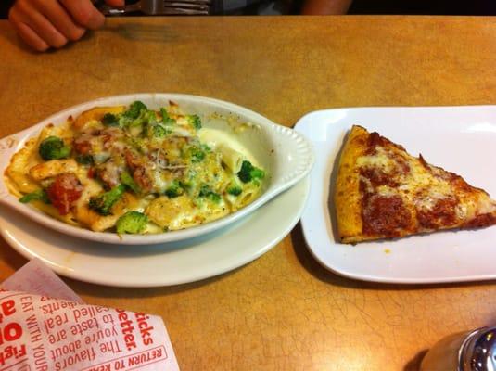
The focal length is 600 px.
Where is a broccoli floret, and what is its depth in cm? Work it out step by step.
Location: (107, 199)
Edge pixels: (94, 210), (125, 186)
Size in the image = √((125 − 94)² + (210 − 186)²) = 39 px
Real size ≈ 2.9 cm
Distance from the camera = focal length × real size ÷ size in the image = 600 × 2.9 ÷ 39 = 44.6 cm
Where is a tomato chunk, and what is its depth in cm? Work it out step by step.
Location: (64, 192)
Edge pixels: (58, 212), (70, 172)
Size in the image = √((70 − 58)² + (212 − 172)²) = 42 px
Real size ≈ 3.1 cm
Distance from the camera = focal length × real size ÷ size in the image = 600 × 3.1 ÷ 42 = 44.3 cm
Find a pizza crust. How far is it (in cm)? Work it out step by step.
Location: (349, 186)
Edge pixels: (346, 242), (354, 125)
Size in the image = √((354 − 346)² + (242 − 125)²) = 117 px
Real size ≈ 9.8 cm
Distance from the camera = focal length × real size ÷ size in the image = 600 × 9.8 ÷ 117 = 50.3 cm
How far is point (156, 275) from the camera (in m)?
0.444
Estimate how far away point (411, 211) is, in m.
0.490
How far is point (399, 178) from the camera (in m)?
0.503
